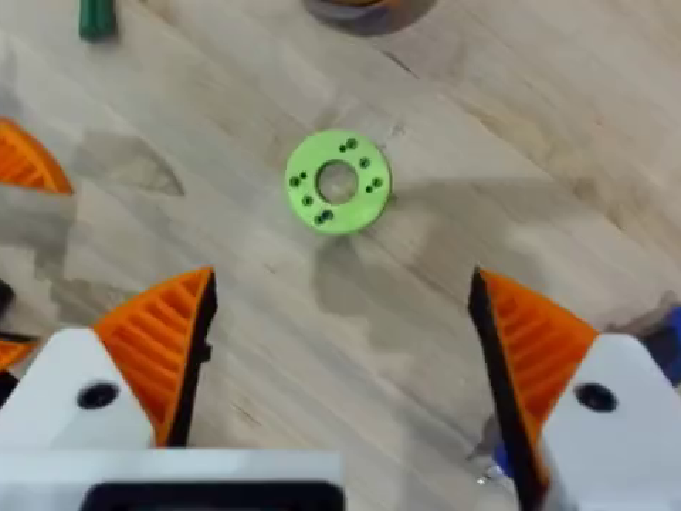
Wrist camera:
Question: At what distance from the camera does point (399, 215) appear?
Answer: 45.3 centimetres

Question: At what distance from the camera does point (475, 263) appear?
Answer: 45.6 centimetres

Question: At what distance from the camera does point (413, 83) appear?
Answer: 43.3 centimetres

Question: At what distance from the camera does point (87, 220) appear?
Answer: 47.4 centimetres

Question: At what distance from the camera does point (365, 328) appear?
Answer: 47.4 centimetres

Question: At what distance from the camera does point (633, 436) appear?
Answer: 10.8 centimetres

